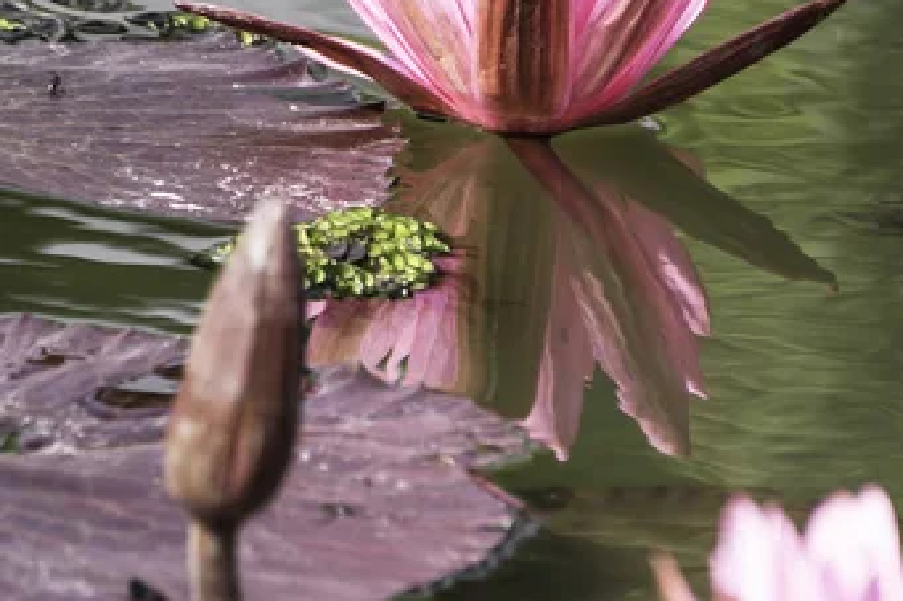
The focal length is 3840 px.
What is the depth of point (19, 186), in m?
0.899
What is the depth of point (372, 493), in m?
0.723
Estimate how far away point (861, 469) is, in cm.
77.2
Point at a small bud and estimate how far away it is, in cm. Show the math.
Location: (242, 379)
Edge pixels: (213, 525), (276, 199)
Span in pixels = sqrt((276 - 213)^2 + (525 - 199)^2) = 332 px
Physical span ≈ 5.2 cm
Distance = focal length * physical span / span in pixels = 3840 * 5.2 / 332 = 60.1 cm
